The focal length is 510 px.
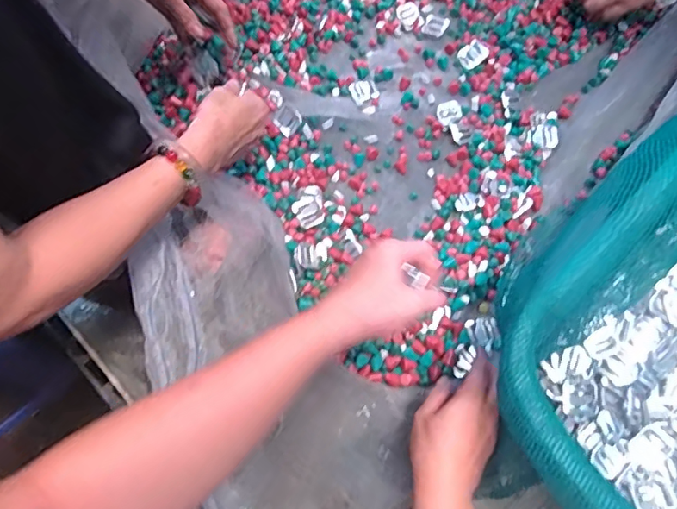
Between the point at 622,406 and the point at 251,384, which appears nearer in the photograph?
the point at 251,384

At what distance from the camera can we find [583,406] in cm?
48.2

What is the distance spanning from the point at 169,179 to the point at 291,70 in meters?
0.322

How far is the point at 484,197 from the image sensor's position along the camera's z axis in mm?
593

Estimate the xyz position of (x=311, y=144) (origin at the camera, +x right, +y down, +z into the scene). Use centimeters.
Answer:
(-3.4, -13.7, 64.0)

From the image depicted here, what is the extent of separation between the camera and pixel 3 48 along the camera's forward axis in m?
0.291

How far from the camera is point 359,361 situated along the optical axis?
527 mm

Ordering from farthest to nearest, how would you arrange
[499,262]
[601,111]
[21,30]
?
[601,111]
[499,262]
[21,30]

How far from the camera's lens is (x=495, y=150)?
0.619 m

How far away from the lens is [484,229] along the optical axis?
0.579 m

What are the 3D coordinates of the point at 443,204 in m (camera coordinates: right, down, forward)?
(0.124, -0.059, 0.600)

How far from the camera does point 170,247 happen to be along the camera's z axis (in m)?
0.498

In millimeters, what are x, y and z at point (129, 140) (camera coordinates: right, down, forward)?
(-173, -95, 432)

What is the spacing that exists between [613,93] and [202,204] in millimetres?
516

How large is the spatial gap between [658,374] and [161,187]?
492 mm

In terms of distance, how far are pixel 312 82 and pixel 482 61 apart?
223 mm

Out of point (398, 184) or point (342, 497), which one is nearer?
point (342, 497)

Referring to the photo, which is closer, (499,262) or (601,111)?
(499,262)

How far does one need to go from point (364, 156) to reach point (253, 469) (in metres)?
0.374

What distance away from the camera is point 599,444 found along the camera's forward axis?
47.4 centimetres

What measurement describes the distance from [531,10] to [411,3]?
159 millimetres

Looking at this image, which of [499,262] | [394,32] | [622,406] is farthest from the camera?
[394,32]

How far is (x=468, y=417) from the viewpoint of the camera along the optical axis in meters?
0.413
